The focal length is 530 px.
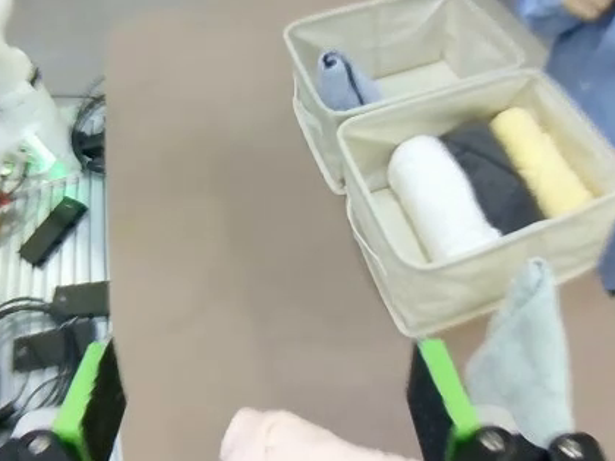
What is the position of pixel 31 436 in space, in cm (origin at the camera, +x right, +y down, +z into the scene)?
(-5.4, 4.2, 9.2)

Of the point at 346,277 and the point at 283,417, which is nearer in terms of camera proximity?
the point at 283,417

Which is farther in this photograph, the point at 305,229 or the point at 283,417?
the point at 305,229

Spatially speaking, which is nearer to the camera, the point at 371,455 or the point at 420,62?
the point at 371,455

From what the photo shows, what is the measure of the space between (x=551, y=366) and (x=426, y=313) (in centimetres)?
16.6

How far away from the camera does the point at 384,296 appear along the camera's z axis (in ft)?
1.99

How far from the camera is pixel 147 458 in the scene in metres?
0.53

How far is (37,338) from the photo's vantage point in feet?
2.55

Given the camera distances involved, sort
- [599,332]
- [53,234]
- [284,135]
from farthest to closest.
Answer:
[53,234] > [284,135] > [599,332]

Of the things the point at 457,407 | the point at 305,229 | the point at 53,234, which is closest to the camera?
the point at 457,407

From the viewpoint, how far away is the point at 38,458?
0.09m

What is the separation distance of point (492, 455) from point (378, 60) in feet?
2.58

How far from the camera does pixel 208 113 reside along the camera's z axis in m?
0.84

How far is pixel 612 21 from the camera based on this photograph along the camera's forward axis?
0.56 metres

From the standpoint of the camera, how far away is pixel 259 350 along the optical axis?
1.963ft

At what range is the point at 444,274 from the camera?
0.49 metres

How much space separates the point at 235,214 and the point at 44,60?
2553 millimetres

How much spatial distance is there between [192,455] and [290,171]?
1.329ft

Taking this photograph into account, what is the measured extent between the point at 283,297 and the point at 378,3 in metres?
0.45

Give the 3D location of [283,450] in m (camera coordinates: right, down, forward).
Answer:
(-0.019, 0.197, 0.451)

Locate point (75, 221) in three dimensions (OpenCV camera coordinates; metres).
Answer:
(-0.432, -0.014, 0.929)

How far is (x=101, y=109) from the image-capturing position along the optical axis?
107.6 centimetres

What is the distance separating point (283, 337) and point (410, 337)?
14.5 centimetres
